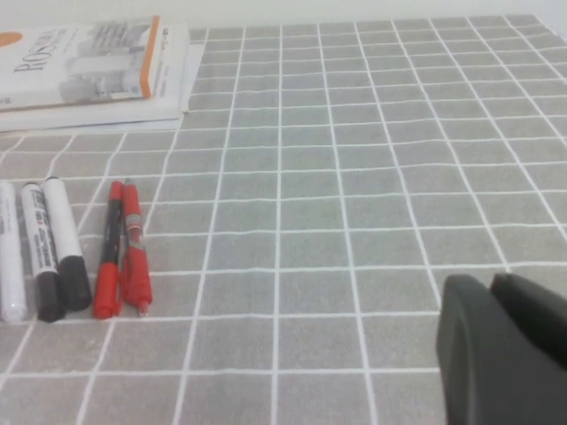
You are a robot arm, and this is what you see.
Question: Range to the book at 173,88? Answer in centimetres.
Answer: approximately 53.1cm

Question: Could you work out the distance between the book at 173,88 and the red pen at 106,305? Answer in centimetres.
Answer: approximately 28.2cm

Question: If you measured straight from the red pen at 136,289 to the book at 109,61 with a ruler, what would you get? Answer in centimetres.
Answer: approximately 30.1cm

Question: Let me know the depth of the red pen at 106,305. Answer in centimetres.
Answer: approximately 31.3cm

